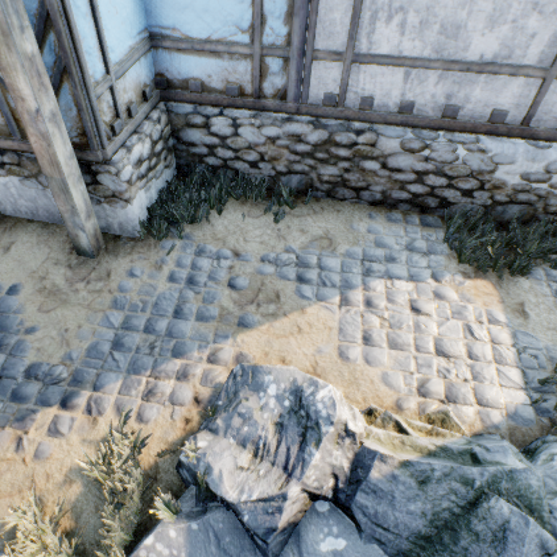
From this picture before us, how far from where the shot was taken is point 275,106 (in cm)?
547

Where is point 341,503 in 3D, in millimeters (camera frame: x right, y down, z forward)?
(423, 1551, 2811)

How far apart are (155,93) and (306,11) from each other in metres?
2.04

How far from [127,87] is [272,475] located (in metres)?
4.42

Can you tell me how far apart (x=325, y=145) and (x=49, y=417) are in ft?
14.3

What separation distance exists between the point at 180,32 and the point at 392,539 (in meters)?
5.49

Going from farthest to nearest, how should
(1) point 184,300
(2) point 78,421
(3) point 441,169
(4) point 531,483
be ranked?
(3) point 441,169
(1) point 184,300
(2) point 78,421
(4) point 531,483

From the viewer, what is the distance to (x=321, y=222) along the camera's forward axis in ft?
18.6

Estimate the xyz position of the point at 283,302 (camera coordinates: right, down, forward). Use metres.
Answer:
(0.03, 0.29, 4.67)

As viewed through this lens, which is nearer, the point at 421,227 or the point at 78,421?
the point at 78,421

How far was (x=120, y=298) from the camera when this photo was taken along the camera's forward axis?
15.0 feet

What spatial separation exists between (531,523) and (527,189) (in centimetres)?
393

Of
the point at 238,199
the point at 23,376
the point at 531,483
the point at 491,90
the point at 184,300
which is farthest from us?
the point at 238,199

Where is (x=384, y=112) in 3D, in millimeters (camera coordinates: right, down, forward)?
(1176, -1864, 5302)

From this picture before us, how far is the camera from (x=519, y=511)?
2.76m

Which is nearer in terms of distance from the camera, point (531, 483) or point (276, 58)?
point (531, 483)

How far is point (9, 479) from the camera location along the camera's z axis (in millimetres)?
3100

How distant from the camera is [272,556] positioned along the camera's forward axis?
2565 millimetres

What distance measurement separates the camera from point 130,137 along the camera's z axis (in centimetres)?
500

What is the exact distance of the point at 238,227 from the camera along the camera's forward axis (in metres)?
5.53

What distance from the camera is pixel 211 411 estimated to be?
11.2ft

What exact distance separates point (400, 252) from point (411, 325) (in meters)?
1.11

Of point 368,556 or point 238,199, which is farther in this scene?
point 238,199
